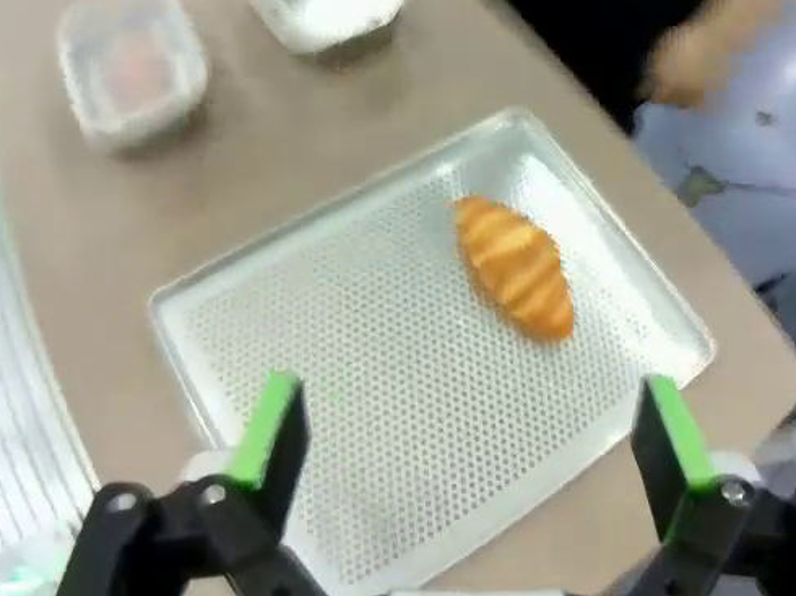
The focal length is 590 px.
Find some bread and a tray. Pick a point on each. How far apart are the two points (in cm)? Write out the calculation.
Bread: at (514, 265), depth: about 46.7 cm
Tray: at (374, 372), depth: about 45.6 cm
Difference in the image plane: about 14.1 cm
Depth difference = 46.7 - 45.6 = 1.1 cm
Straight-line distance = sqrt(difference in the image plane^2 + depth difference^2) = sqrt(14.1^2 + 1.1^2) = 14.1 cm
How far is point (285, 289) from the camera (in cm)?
47.5
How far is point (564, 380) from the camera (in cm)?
47.5
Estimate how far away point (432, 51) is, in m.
0.624
